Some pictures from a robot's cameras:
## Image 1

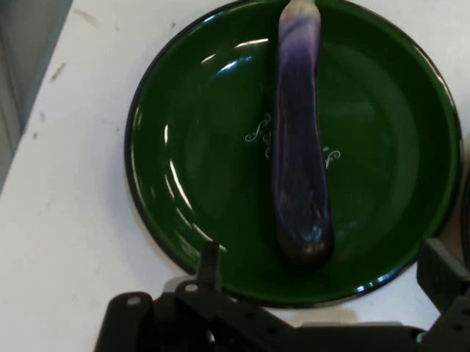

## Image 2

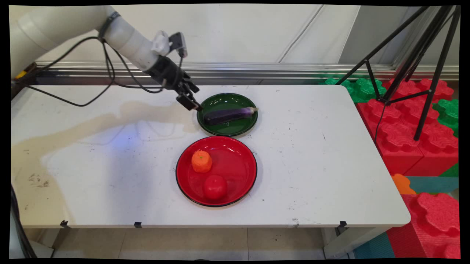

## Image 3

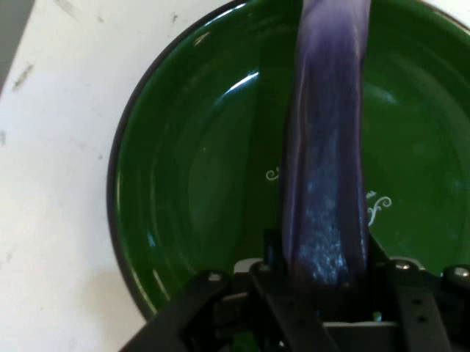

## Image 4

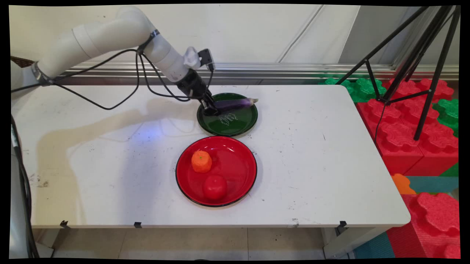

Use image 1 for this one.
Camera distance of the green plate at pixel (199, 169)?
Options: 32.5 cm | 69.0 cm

32.5 cm

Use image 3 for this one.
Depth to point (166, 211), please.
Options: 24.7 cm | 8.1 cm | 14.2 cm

24.7 cm

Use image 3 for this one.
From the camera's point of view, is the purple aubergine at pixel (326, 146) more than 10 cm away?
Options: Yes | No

Yes

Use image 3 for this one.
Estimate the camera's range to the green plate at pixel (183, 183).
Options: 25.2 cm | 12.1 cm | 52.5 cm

25.2 cm

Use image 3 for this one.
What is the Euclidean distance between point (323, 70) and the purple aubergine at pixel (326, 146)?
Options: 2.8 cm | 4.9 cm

2.8 cm

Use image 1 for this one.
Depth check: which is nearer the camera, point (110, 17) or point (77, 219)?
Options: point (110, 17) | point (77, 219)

point (77, 219)

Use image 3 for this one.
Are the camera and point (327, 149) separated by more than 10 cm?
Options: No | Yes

Yes

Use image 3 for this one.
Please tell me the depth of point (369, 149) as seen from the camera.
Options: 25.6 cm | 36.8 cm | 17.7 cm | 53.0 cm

25.6 cm

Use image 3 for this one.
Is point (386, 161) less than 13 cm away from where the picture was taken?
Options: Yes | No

No

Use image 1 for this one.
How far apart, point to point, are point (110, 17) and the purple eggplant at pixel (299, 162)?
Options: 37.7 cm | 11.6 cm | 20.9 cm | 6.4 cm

20.9 cm

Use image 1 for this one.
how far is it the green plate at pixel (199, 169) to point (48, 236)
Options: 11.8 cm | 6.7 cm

11.8 cm

